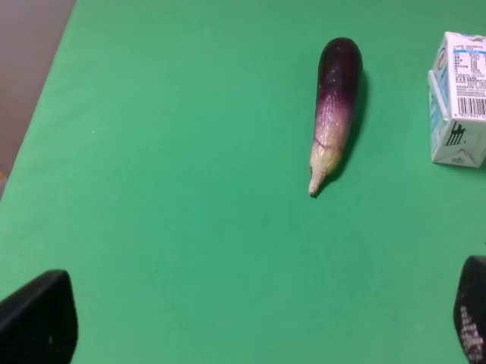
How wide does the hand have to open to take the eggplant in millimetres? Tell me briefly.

I'd estimate 32 mm.

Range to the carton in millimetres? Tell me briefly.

The depth is 371 mm.

